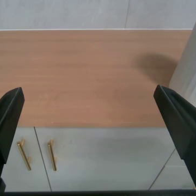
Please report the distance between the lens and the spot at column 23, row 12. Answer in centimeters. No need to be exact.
76 cm
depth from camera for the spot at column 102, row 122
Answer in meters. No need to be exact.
0.42 m
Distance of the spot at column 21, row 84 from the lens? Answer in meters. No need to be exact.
0.49 m
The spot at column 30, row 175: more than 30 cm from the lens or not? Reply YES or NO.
YES
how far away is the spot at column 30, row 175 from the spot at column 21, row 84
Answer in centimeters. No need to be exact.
34 cm
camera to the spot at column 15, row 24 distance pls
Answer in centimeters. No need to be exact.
79 cm
